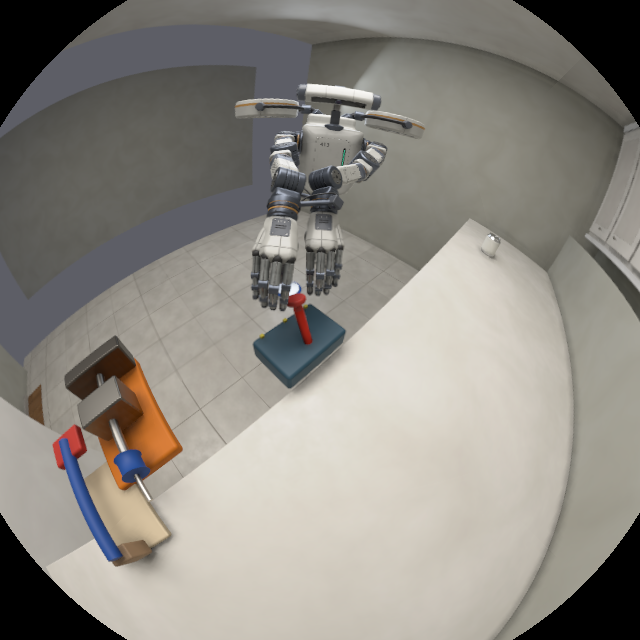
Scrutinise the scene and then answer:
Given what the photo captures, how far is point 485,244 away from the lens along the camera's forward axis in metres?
1.055

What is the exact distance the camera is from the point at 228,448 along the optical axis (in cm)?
35.3

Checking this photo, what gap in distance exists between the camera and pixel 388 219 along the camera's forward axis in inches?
94.24

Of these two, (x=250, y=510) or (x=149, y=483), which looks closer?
(x=250, y=510)

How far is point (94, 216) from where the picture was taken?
2.024 metres

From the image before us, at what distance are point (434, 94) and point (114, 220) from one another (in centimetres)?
471.8

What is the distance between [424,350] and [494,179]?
2040 millimetres

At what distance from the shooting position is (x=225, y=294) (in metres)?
1.881

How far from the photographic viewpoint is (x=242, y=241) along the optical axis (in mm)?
2495

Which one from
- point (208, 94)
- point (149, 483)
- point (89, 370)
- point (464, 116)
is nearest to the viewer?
point (89, 370)

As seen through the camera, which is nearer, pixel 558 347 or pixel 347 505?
pixel 347 505

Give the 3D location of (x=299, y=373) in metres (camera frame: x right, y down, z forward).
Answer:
(-0.040, 0.104, 0.430)

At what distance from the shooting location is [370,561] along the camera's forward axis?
226 millimetres

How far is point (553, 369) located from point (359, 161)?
106.9 centimetres

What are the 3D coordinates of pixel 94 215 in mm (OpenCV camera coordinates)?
(-3628, -1681, 2015)

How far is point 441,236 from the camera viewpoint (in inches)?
80.89

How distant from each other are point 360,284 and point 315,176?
5.878 feet

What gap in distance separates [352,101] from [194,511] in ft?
3.962

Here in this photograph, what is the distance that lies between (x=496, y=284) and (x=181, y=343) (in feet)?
6.781

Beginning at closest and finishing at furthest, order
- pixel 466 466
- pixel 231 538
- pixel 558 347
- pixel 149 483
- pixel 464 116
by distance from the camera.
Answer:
pixel 231 538
pixel 466 466
pixel 558 347
pixel 149 483
pixel 464 116

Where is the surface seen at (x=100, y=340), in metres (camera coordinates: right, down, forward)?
(-2.007, 0.187, 1.354)

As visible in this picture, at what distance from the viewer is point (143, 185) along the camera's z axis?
96.87 inches

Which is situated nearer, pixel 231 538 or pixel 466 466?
pixel 231 538
